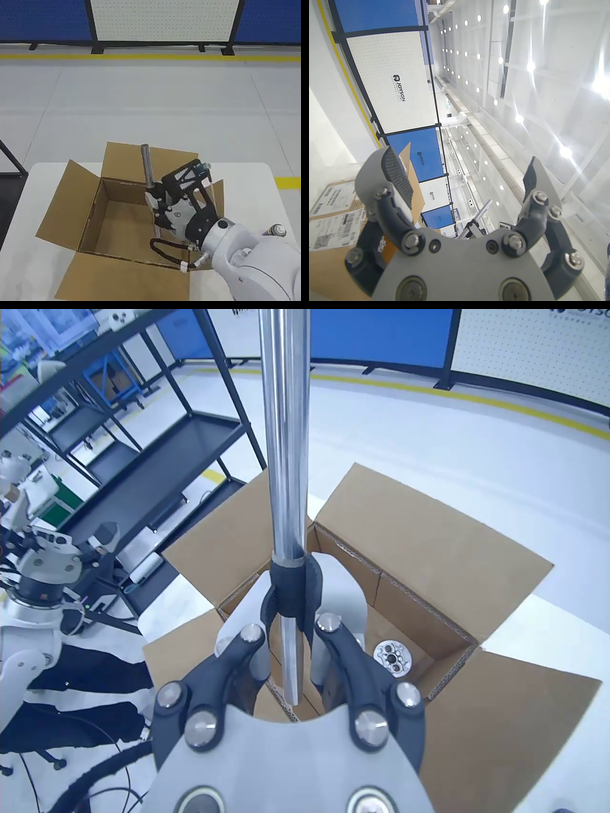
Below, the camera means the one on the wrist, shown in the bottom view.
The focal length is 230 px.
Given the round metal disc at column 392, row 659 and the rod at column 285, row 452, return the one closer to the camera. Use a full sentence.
When the round metal disc at column 392, row 659 and the rod at column 285, row 452 are compared by distance to the camera, the closer is the rod.
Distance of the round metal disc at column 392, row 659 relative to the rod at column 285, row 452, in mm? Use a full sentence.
The 3D distance between the rod at column 285, row 452 and the round metal disc at column 392, row 659 comes to 388 millimeters.
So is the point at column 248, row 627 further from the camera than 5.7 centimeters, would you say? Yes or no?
yes
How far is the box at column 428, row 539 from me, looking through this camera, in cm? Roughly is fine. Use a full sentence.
In camera coordinates, the box at column 428, row 539 has a depth of 31 centimeters.
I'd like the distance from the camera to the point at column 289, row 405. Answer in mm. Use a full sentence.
Looking through the camera, the point at column 289, row 405 is about 74 millimeters away.
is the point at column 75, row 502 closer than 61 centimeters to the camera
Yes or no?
no
